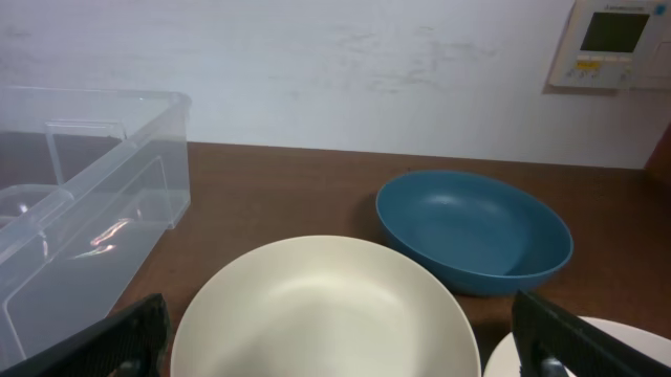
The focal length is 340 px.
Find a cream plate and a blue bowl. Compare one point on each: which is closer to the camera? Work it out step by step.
Cream plate: pixel (322, 307), depth: about 30.9 cm
Blue bowl: pixel (467, 224), depth: about 43.5 cm
Depths: 30.9 < 43.5
Closer to the camera: cream plate
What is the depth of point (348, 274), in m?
0.323
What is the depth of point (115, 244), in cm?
28.8
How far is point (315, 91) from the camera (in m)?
0.575
